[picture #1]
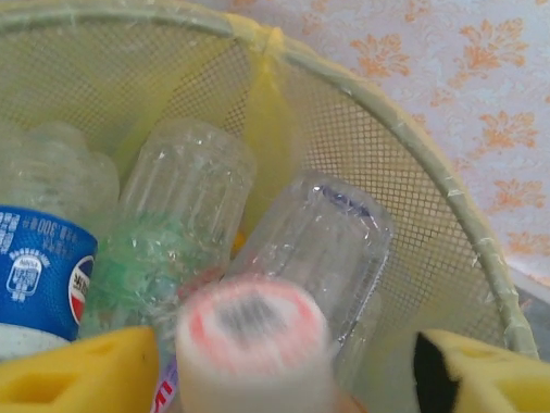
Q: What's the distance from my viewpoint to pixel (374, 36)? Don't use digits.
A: Fifteen inches
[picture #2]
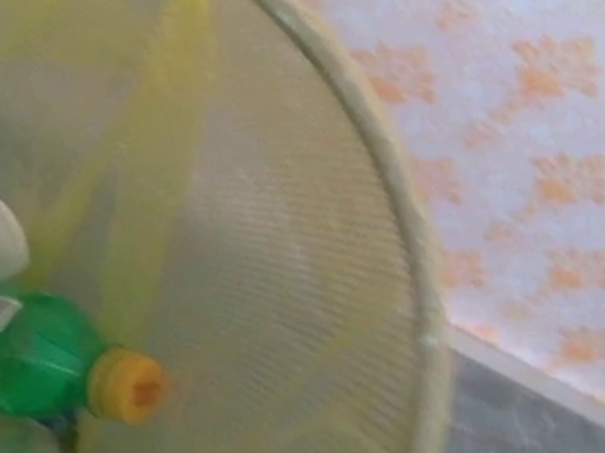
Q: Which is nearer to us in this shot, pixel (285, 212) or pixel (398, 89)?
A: Pixel (285, 212)
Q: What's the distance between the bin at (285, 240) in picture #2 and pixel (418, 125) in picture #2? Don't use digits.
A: Eleven inches
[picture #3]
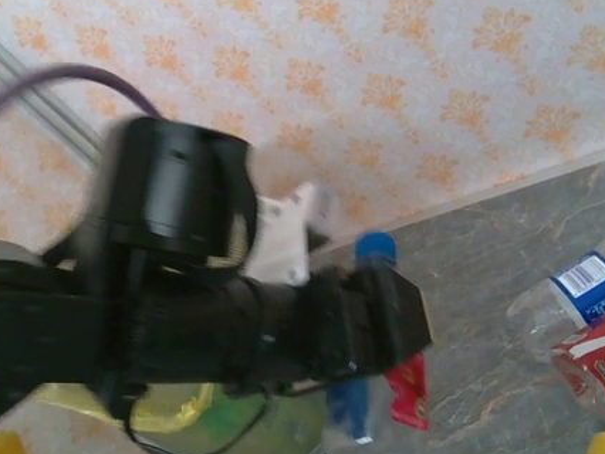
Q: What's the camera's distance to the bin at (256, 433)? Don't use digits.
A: Twenty inches
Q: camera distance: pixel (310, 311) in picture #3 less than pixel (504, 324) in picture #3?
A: Yes
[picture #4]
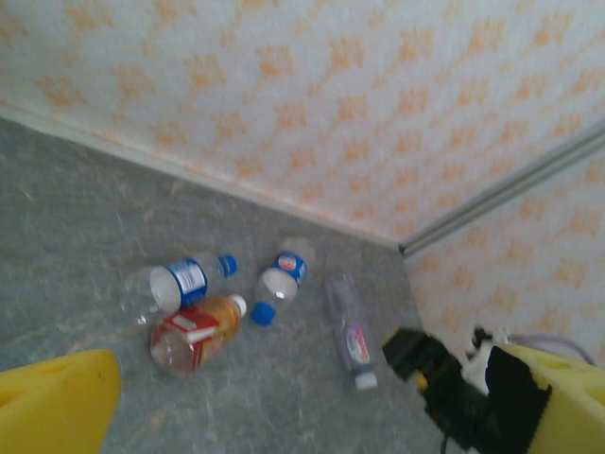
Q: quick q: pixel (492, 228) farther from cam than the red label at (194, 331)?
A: Yes
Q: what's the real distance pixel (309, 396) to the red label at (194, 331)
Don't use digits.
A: Nine inches
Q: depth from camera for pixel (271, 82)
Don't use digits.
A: Twenty inches
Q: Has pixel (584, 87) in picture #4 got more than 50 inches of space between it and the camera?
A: No
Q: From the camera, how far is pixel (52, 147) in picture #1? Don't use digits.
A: Seven inches
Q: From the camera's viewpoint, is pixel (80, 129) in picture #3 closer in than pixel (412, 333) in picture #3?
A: No
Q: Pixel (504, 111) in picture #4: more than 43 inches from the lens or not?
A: No
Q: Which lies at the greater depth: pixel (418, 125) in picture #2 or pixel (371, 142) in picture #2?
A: Pixel (418, 125) in picture #2
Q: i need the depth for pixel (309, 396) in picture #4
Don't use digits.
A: Twenty-one inches
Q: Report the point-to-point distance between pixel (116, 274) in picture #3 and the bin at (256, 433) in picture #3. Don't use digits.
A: Twelve inches
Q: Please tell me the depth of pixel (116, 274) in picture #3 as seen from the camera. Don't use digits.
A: Ten inches
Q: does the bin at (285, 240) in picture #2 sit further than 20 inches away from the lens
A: No
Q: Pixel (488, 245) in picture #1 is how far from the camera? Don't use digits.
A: Seven inches
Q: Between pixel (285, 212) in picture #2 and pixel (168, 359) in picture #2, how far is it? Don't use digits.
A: Four inches
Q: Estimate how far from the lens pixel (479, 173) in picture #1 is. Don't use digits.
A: Eighteen inches
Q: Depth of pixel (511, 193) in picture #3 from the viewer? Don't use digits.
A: Twenty-five inches
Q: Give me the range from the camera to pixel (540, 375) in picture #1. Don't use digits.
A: Three inches
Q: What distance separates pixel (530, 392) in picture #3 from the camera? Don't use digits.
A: Eighteen inches
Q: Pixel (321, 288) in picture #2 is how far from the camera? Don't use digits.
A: Ten inches
